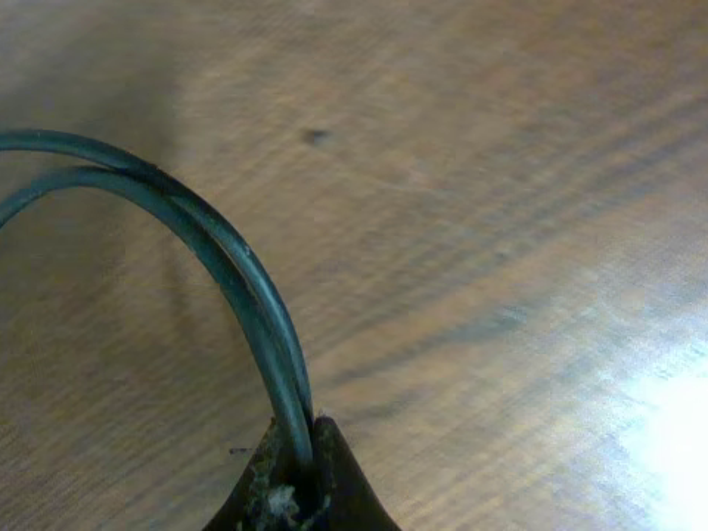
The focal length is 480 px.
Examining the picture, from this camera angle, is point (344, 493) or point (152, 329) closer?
point (344, 493)

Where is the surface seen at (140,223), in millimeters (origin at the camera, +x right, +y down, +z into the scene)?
(-58, -11, 126)

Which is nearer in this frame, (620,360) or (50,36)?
(620,360)

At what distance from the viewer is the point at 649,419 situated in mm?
111

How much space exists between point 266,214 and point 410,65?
0.053 m

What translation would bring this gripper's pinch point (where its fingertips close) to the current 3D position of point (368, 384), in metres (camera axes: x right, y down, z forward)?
(0.012, -0.006, 0.022)

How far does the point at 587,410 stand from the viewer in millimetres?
112

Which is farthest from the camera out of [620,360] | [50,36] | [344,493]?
[50,36]

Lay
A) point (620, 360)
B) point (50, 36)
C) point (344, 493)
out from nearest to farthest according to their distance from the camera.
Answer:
point (344, 493)
point (620, 360)
point (50, 36)

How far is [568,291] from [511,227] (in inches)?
0.76

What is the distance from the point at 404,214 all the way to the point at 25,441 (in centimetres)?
12.0

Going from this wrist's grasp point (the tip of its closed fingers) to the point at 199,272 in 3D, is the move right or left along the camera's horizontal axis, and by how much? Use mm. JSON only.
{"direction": "left", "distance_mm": 32}

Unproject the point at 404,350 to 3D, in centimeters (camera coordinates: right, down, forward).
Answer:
(1.2, 2.0, 11.7)

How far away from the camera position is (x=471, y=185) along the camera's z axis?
0.119 metres

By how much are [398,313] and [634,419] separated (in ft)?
0.184

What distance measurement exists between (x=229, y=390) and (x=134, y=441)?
0.030 metres

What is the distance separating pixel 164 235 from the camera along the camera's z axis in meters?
0.125

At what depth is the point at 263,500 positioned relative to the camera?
0.198 ft

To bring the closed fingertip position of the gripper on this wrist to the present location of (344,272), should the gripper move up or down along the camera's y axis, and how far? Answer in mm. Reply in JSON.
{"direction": "up", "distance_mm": 33}

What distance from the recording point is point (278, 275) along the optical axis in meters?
0.121

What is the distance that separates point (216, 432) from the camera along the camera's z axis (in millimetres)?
119

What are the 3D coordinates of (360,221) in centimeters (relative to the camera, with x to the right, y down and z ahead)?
(0.1, -1.1, 12.0)

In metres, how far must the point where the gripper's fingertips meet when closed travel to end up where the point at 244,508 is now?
0.037

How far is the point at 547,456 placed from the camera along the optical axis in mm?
112

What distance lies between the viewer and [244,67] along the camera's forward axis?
0.127 metres

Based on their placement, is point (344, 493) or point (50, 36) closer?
point (344, 493)

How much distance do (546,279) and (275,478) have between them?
7.9 centimetres
